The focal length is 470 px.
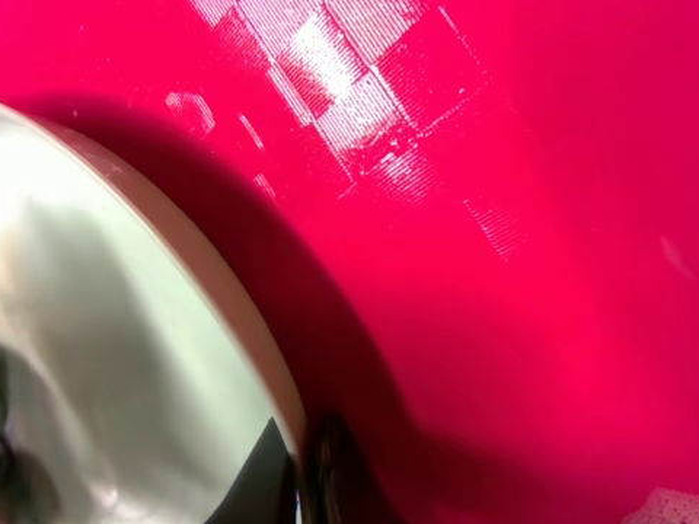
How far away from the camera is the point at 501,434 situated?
0.269 feet

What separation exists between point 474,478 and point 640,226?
0.166 feet

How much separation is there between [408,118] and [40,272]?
0.356 ft

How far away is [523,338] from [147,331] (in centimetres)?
8.3

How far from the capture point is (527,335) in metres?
0.08

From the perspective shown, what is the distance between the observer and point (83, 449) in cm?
13.4

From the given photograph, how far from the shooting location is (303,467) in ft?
0.26

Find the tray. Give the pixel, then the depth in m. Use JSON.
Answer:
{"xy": [545, 220], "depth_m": 0.070}

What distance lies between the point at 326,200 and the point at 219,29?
37 mm

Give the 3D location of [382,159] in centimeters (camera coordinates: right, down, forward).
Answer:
(0.5, -1.7, 7.8)

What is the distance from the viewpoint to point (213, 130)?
0.09 metres

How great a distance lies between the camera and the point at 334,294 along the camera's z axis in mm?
89

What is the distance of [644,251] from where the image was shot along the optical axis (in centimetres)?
6.6

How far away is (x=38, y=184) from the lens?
0.11 meters

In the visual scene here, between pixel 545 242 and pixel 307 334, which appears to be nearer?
pixel 545 242

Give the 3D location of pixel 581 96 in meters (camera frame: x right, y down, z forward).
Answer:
(0.030, -0.022, 0.064)
